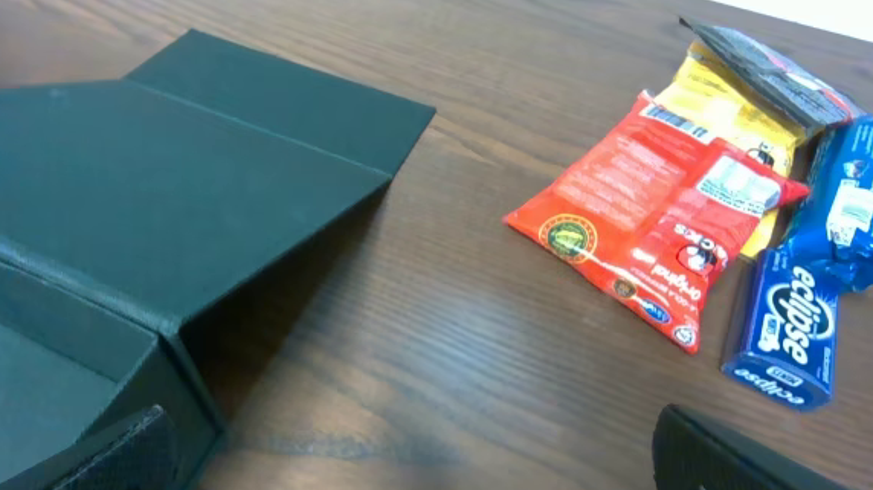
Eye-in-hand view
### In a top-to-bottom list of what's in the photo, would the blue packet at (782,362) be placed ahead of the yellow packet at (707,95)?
no

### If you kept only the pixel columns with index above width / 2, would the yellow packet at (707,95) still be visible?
yes

